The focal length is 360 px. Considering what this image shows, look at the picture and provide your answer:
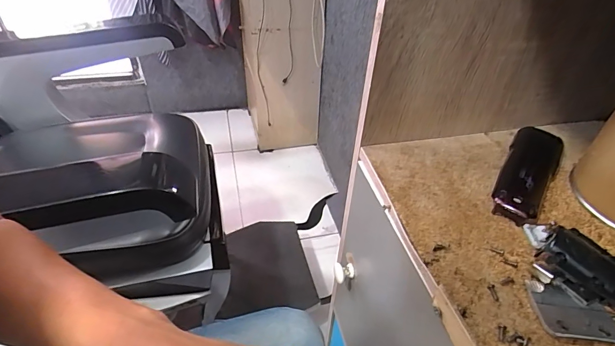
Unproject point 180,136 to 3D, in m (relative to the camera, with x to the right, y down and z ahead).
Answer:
(-0.312, -0.089, 0.891)

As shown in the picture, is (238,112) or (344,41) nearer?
(344,41)

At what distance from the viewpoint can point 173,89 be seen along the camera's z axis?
1890mm

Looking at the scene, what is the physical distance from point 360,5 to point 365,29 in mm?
80

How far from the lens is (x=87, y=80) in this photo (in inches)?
70.04

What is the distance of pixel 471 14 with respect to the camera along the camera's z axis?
283mm

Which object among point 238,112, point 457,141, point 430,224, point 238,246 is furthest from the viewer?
point 238,112

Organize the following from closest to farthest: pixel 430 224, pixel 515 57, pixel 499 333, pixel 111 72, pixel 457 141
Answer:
pixel 499 333 < pixel 430 224 < pixel 515 57 < pixel 457 141 < pixel 111 72

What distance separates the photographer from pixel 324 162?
167.0 cm

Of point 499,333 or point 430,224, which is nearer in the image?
point 499,333

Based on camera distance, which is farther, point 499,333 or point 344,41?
point 344,41

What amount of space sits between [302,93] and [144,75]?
0.815 metres

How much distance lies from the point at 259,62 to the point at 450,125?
4.157 feet

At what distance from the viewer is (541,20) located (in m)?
0.297

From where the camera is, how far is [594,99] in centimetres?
37.9

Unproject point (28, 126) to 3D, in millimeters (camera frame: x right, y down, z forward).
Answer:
(-655, -110, 849)

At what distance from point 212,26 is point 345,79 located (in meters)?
0.648

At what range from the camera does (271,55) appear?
1497mm

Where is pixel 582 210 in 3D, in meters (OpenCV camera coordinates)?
(0.223, 0.031, 0.294)

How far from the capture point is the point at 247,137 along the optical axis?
1854mm

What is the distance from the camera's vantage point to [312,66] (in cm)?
147.9

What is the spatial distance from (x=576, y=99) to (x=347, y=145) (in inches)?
41.85

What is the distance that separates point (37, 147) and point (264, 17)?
2.949 ft
